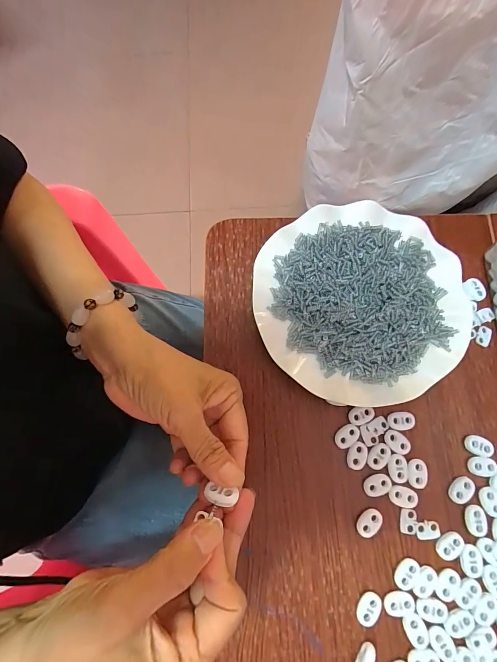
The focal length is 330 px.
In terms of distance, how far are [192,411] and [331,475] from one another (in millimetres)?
145

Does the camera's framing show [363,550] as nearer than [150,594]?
No

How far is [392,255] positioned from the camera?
30.6 centimetres

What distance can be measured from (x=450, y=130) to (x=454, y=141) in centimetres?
2.1

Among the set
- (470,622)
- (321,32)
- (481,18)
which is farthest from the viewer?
(321,32)

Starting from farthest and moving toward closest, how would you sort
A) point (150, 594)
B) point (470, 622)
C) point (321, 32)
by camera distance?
point (321, 32), point (470, 622), point (150, 594)

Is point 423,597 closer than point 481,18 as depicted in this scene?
Yes

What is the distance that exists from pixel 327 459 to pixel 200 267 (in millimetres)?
978

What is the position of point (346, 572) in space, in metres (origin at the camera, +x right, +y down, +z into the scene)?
(0.077, 0.191, 0.260)

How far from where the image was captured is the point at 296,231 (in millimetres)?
309

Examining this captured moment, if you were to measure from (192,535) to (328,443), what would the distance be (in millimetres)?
141

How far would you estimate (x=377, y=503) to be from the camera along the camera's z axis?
269 millimetres

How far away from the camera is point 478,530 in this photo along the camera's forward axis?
0.26 m

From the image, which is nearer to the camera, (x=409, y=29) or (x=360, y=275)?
(x=360, y=275)

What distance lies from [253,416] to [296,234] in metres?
0.17

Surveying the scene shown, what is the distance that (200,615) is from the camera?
0.18 metres

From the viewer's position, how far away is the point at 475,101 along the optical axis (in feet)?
1.67

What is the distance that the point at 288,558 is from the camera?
26.4 centimetres

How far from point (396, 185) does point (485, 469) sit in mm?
523

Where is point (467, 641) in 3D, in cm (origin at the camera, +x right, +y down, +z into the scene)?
(16.2, 22.9, 24.2)

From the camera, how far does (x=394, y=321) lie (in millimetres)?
290

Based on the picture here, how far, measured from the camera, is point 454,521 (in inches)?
10.50

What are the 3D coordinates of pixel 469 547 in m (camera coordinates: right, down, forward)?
(0.175, 0.171, 0.259)
